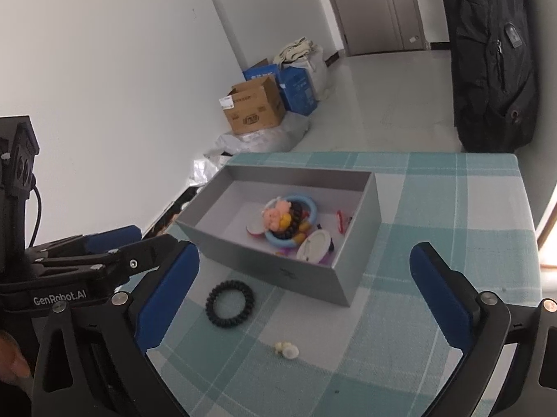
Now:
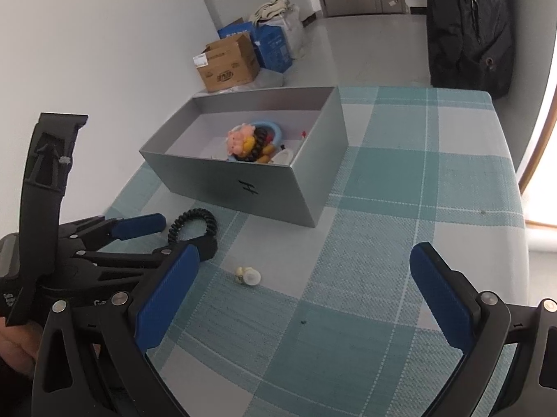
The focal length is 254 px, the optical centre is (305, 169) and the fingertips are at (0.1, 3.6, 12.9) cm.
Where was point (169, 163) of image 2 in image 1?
[207, 238]
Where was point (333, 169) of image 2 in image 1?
[367, 251]
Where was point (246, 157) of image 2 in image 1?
[283, 234]
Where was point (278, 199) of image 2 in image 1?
[316, 283]
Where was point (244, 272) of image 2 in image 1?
[283, 348]
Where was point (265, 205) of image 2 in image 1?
[302, 285]
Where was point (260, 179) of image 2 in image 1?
[301, 270]
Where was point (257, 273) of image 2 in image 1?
[295, 348]
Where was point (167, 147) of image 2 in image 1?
[202, 215]
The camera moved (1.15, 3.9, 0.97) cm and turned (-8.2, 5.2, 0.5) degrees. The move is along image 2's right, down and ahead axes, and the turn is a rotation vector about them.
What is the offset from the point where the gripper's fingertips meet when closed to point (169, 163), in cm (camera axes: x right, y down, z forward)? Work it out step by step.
In image 1: (207, 238)
Lens distortion: too large to triangulate
Estimated depth ≈ 20.1 cm
Right of the camera ≈ -12.0 cm
Down from the camera ≈ -0.6 cm
Offset = (right, down, depth) − fingertips = (-12.0, -0.6, 20.1) − (0.1, 3.6, 12.9) = (-12.1, -4.2, 7.2) cm
If I closed now, would that point be between the fingertips? no
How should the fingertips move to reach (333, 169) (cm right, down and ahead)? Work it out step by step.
In image 1: (367, 251)
Lens distortion: too large to triangulate
Estimated depth ≈ 20.3 cm
Right of the camera = (x − centre x) × depth / focal length = (333 − 305) × 20.3 / 254 = 2.2 cm
Down from the camera = (y − centre y) × depth / focal length = (169 − 169) × 20.3 / 254 = 0.0 cm
Offset = (right, down, depth) − fingertips = (2.2, 0.0, 20.3) − (0.1, 3.6, 12.9) = (2.1, -3.6, 7.4) cm
If I closed now, would that point be between the fingertips? no
